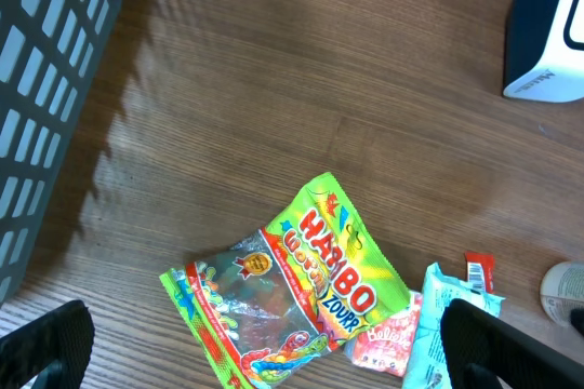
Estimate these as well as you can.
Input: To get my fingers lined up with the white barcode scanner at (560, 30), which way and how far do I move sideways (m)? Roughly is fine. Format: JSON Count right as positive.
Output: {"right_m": 0.25}
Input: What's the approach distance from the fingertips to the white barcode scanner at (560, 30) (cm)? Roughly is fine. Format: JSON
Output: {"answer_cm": 26}
